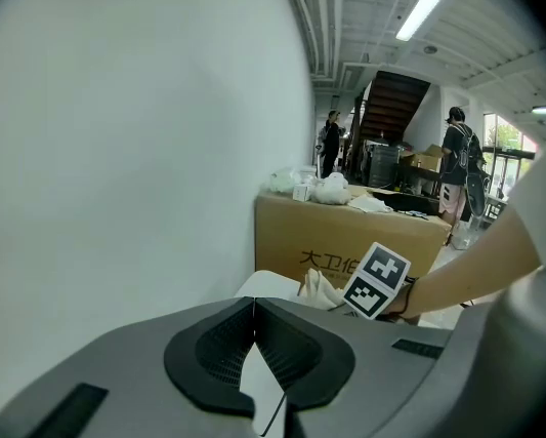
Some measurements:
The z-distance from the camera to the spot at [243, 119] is forty-eight centimetres.
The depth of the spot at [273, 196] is sixty-four centimetres.
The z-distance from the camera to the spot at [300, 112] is one hundred sixty-two centimetres.
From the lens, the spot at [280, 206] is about sixty-two centimetres away.
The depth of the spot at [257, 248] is seventy-three centimetres.
